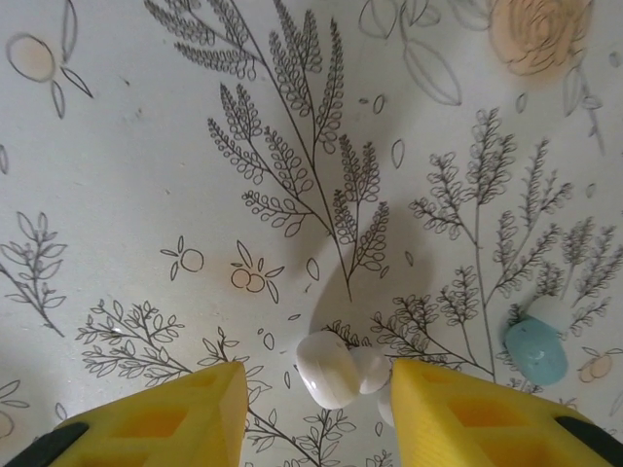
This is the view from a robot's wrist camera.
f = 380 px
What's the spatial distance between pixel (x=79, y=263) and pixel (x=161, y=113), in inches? Going straight from pixel (x=79, y=263) to pixel (x=161, y=113) covers 1.6 in.
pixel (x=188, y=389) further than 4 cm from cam yep
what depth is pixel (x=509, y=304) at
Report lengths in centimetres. The distance from the camera to pixel (x=509, y=304) is 11.9 cm.
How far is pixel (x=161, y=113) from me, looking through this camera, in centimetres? In this image, the depth of pixel (x=161, y=113) is roughly 8.2 cm.
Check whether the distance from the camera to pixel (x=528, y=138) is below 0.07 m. nope
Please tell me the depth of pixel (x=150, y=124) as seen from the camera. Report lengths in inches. Seen from the camera, pixel (x=150, y=124) lies at a depth of 3.3 in.
